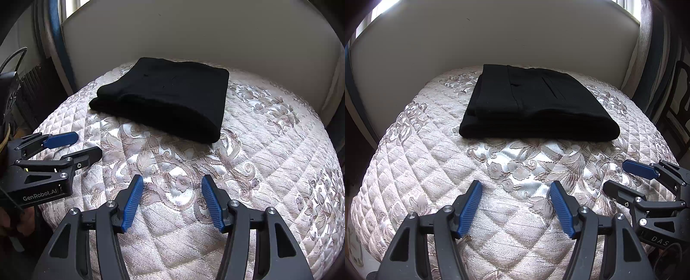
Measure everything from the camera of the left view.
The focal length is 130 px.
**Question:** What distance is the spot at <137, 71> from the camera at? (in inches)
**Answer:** 8.9

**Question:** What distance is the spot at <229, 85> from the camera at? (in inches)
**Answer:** 9.2

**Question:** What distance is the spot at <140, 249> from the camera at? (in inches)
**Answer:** 3.1

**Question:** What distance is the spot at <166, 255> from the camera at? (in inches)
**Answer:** 3.0

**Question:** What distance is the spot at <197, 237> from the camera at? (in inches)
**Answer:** 3.4

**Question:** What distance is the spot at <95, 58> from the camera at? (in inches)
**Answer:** 24.2

